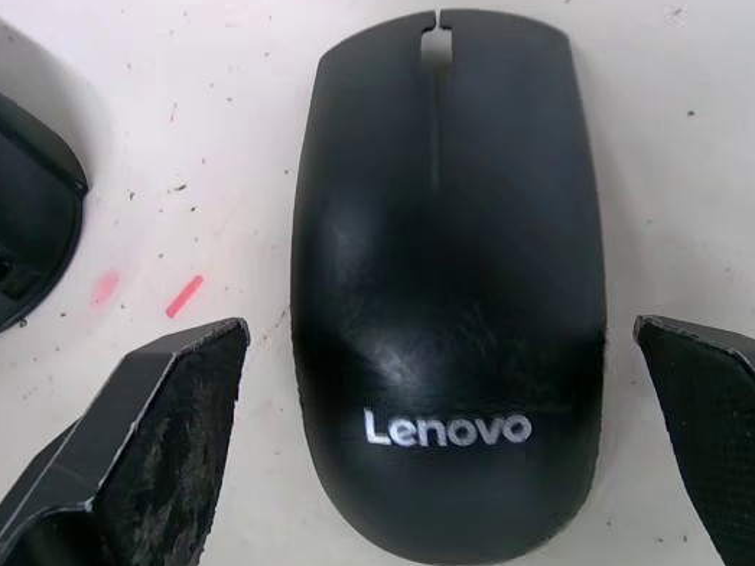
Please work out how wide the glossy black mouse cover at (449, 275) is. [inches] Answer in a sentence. Edge to edge, the glossy black mouse cover at (449, 275) spans 2.3 inches.
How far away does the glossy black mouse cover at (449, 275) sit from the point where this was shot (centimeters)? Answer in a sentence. Relative to the camera, the glossy black mouse cover at (449, 275) sits at a depth of 9.8 centimeters.
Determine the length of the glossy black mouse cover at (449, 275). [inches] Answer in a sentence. End to end, the glossy black mouse cover at (449, 275) spans about 4.4 inches.
